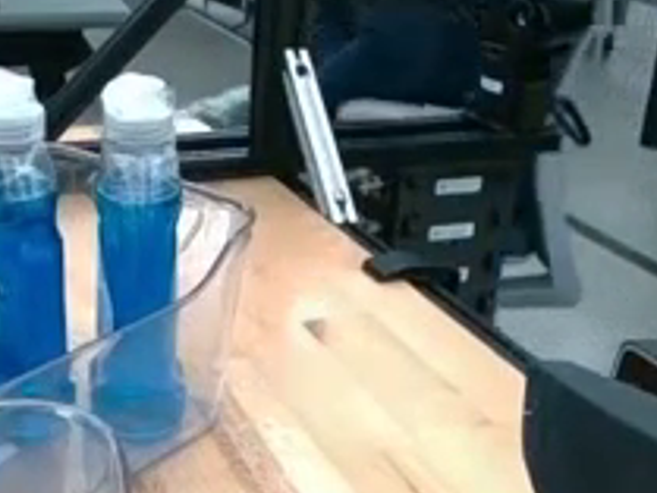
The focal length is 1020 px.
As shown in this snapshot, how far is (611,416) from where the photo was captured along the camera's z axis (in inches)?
3.79

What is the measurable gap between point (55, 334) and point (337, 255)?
11.79 inches

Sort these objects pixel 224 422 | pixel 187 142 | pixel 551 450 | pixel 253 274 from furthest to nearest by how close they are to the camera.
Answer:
1. pixel 187 142
2. pixel 253 274
3. pixel 224 422
4. pixel 551 450

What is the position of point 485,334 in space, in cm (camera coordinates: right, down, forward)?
(8.6, 5.0, 61.6)

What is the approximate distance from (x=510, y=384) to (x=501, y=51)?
0.445 m

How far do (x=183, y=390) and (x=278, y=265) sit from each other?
232 mm

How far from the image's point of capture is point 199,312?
1.437ft

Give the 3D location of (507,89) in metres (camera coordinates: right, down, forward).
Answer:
(0.151, -0.139, 0.939)

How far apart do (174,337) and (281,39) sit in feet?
1.408

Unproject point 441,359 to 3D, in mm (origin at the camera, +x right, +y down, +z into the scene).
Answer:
(58, 62, 581)

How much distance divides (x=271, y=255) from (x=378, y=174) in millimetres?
225

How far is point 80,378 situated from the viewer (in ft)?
1.299

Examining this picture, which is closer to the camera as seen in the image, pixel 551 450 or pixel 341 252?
pixel 551 450

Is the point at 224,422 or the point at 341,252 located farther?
the point at 341,252

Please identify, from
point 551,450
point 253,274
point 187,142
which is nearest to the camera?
point 551,450

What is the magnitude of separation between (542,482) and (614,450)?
0.015 m

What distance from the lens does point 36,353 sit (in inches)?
16.70

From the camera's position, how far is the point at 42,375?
1.239 ft

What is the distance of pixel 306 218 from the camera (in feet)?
2.493

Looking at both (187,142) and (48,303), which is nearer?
(48,303)

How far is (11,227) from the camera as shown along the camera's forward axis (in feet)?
1.328

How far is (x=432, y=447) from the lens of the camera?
1.640 ft

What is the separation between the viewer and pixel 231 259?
46.2 cm
